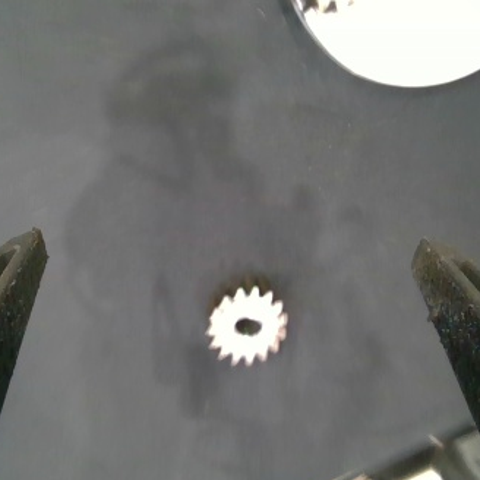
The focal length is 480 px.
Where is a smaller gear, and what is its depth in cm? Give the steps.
Position in the image: (246, 331)
Opposite edges: (210, 326), (286, 326)
Span in pixels = 286 - 210 = 76 px
Real span ~ 4.0 cm
Distance from the camera = focal length * real span / span in pixels = 480 * 4.0 / 76 = 25.3 cm
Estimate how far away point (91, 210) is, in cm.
24.8
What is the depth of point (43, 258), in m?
0.126
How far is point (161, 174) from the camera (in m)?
0.244
